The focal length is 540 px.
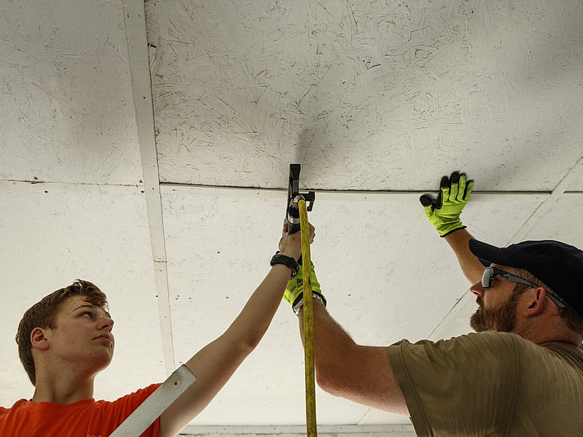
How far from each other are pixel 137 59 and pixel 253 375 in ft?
5.37

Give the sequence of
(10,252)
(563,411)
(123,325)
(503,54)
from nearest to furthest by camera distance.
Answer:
(563,411) < (503,54) < (10,252) < (123,325)

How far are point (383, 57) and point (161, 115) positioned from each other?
0.57m

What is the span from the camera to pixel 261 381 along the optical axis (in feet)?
8.26

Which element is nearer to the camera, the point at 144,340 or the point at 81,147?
the point at 81,147

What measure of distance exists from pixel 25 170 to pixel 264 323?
0.80 meters

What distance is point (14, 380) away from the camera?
2373 millimetres

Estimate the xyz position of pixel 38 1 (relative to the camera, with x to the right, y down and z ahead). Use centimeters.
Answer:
(-53, -46, 114)

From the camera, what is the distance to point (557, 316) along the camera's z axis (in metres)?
1.30

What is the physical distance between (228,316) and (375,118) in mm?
1032

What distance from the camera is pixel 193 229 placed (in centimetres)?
173

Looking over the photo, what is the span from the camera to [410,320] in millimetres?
2279

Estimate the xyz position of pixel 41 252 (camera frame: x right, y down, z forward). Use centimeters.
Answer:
(-82, 11, 176)

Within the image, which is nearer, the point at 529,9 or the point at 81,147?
the point at 529,9

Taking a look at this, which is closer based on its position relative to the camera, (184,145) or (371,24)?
(371,24)

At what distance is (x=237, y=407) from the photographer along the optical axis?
272 centimetres

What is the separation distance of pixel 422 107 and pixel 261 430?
7.02ft

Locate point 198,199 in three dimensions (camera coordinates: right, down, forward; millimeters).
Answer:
(-280, -57, 1638)

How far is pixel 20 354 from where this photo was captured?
1444mm

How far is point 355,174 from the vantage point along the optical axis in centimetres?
161

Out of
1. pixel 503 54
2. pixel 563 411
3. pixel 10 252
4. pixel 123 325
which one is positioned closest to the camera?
pixel 563 411

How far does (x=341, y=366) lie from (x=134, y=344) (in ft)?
4.20

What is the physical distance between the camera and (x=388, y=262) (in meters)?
1.94
